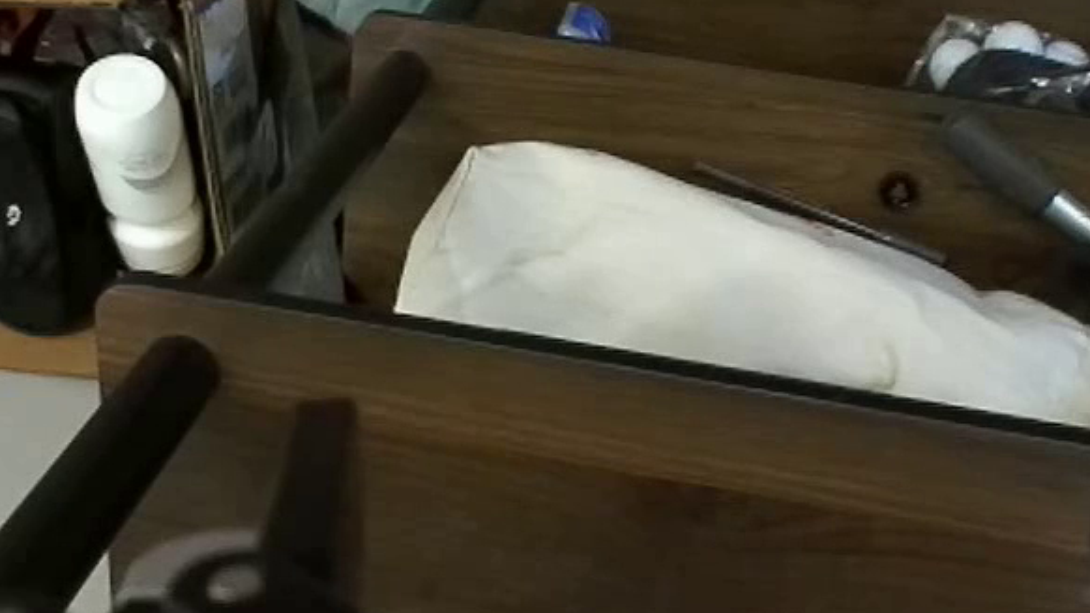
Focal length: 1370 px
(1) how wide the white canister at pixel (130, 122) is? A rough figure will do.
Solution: About 7 cm
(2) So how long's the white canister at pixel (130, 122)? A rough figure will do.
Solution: About 13 cm
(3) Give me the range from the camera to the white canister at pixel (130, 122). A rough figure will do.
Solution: About 100 cm
